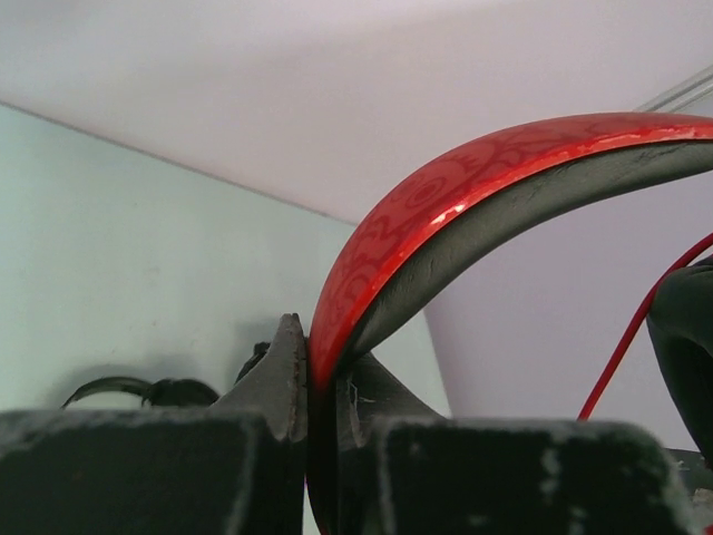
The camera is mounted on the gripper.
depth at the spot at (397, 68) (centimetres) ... 62
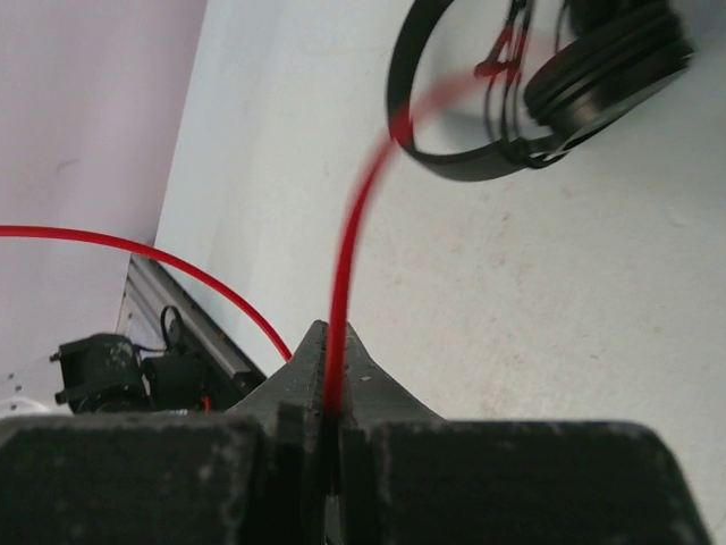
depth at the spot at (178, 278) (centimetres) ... 63
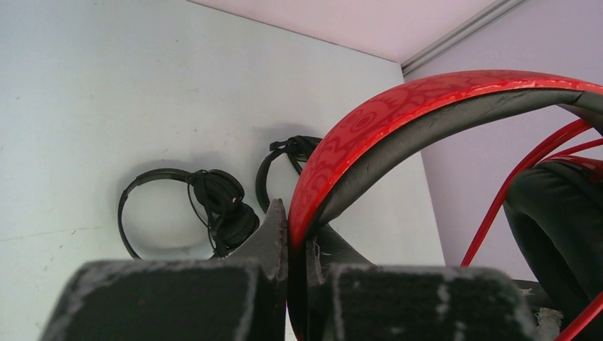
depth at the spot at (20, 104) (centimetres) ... 38
